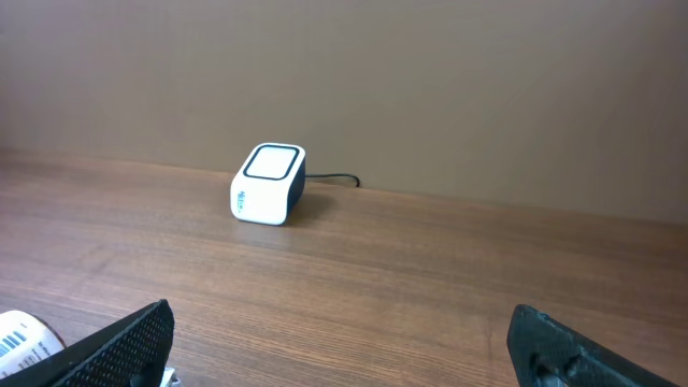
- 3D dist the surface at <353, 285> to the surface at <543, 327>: 32 centimetres
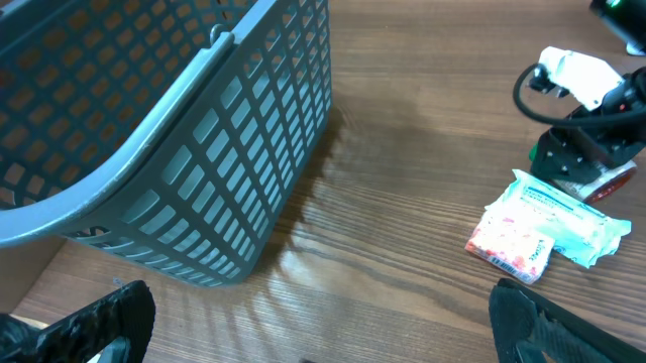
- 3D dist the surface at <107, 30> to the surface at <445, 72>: 52 centimetres
